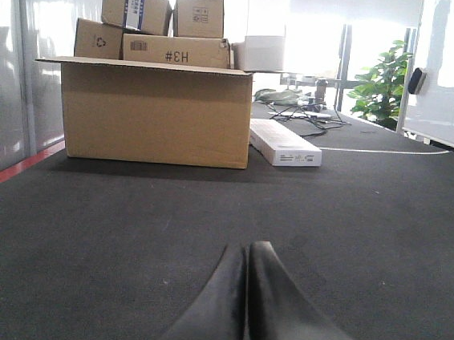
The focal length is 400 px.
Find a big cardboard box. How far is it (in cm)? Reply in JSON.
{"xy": [138, 111], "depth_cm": 94.5}
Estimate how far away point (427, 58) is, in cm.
167.1
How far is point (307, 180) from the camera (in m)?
0.95
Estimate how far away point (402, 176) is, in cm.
105.0
